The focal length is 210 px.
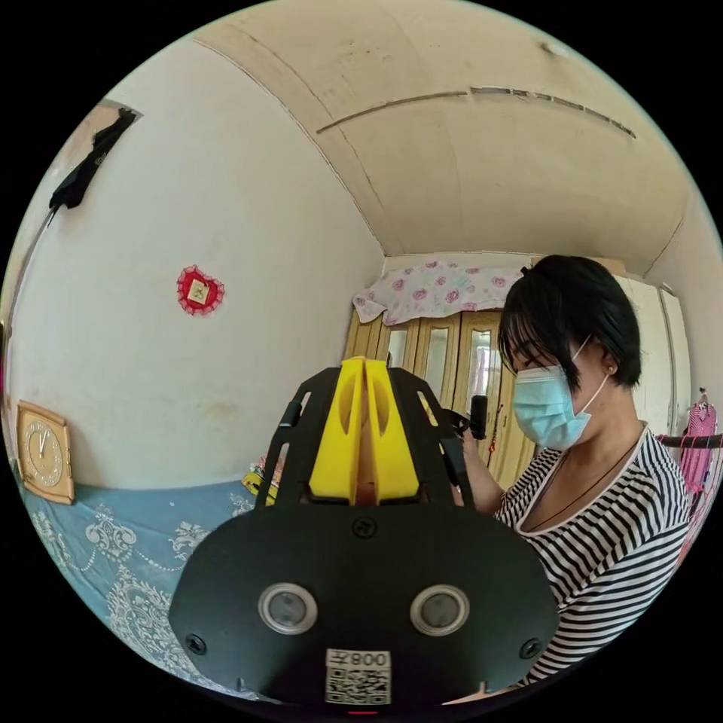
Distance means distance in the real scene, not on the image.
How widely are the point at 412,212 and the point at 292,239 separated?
5.467ft

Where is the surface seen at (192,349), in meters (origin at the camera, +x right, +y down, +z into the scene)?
(-1.185, -0.121, 1.185)

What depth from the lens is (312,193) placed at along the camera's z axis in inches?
73.40

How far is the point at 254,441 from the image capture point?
1.725 m

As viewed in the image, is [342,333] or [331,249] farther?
[342,333]

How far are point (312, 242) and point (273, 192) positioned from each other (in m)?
0.697

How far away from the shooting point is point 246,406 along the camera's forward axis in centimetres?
164.0

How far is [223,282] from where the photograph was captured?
1316 mm

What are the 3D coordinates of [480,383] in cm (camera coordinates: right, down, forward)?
(130.2, 18.2, 215.0)

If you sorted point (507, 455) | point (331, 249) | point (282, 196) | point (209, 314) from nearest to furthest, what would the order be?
point (209, 314)
point (282, 196)
point (507, 455)
point (331, 249)

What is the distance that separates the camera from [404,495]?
61 mm

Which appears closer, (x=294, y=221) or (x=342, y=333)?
(x=294, y=221)

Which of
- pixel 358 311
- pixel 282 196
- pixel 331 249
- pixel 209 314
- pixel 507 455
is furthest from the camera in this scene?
pixel 358 311

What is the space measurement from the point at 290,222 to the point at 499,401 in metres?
2.848

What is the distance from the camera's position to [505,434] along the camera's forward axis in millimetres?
1925

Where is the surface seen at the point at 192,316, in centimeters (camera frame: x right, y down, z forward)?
(-117.6, -34.8, 115.3)

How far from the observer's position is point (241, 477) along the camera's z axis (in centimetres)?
159.0

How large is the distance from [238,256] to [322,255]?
1.089 meters

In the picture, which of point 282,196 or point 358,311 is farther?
point 358,311

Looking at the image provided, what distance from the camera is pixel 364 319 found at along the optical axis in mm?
2788

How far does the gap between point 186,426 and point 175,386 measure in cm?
29.7

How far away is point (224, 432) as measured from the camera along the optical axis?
4.739 ft

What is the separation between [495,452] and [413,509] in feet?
8.273
